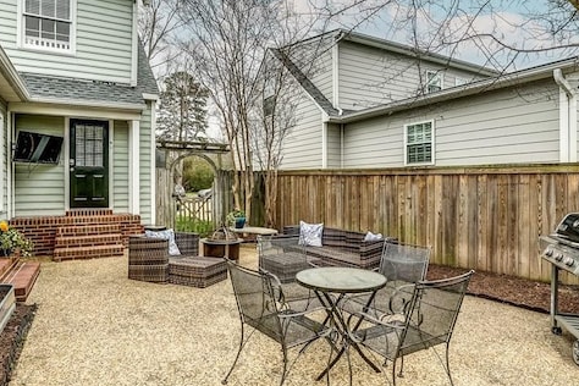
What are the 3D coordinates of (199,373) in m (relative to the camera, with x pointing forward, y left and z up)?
(3.05, 0.69, -1.39)

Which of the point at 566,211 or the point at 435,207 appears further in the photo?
the point at 435,207

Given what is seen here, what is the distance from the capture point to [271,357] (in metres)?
3.32

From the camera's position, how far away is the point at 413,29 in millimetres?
5200

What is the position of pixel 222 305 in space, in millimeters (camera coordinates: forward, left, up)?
(4743, 792, -1350)

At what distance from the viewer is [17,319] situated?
13.0ft

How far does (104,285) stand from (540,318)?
5542mm

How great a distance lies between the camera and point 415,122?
947cm

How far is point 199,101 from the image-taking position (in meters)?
18.6

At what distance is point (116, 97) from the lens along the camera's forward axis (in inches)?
336

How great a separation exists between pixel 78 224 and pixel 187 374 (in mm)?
6126

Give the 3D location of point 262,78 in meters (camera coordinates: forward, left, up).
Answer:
(9.74, 0.66, 2.75)

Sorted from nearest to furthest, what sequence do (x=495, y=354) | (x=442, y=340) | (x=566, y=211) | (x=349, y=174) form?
1. (x=442, y=340)
2. (x=495, y=354)
3. (x=566, y=211)
4. (x=349, y=174)

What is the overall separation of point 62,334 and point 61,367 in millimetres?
807

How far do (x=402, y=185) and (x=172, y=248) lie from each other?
13.3 ft

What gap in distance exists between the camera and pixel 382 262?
4.12 metres

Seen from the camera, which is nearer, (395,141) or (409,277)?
(409,277)

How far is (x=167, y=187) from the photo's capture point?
387 inches

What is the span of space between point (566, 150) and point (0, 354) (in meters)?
7.95

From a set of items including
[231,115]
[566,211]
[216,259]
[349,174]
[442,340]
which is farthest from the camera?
[231,115]

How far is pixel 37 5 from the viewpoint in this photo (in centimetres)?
831

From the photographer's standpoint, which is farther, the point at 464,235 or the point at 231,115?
the point at 231,115

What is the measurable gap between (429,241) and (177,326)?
4.39m
